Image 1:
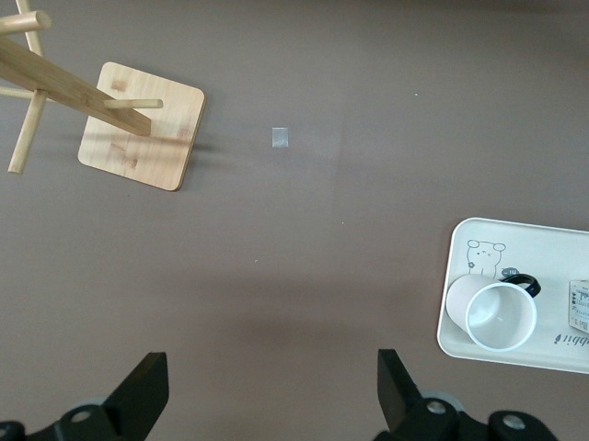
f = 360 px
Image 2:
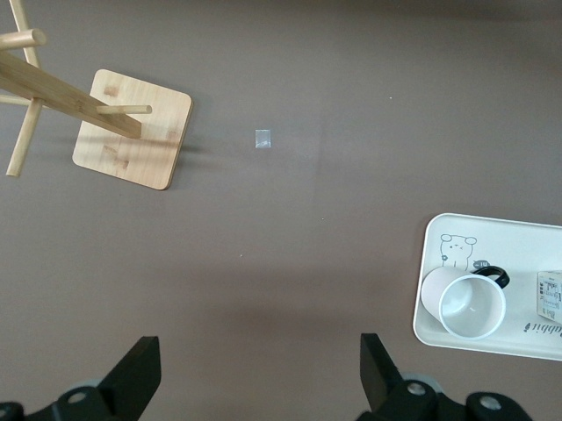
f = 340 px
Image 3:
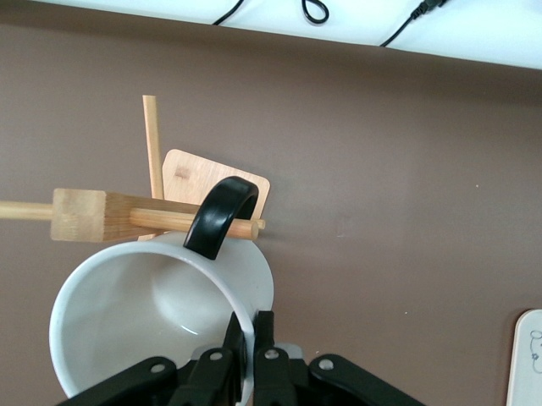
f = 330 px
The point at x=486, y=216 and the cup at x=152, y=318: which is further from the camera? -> The point at x=486, y=216
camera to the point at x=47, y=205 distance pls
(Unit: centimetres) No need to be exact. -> About 18 centimeters
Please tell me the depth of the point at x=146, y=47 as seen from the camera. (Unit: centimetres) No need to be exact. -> About 50 centimeters
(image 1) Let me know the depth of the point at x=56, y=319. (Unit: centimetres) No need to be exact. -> About 56 centimeters
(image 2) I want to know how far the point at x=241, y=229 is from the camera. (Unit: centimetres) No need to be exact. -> About 55 centimeters
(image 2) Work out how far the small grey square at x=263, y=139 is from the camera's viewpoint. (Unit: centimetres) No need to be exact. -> About 55 centimeters
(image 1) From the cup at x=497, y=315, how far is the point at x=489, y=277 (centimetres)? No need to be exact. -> About 8 centimeters
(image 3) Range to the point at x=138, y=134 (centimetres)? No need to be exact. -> About 49 centimeters
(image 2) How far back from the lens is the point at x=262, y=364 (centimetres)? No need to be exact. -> About 56 centimeters
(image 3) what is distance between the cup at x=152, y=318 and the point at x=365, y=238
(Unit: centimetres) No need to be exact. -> About 37 centimeters
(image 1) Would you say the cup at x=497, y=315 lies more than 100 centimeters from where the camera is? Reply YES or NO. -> NO
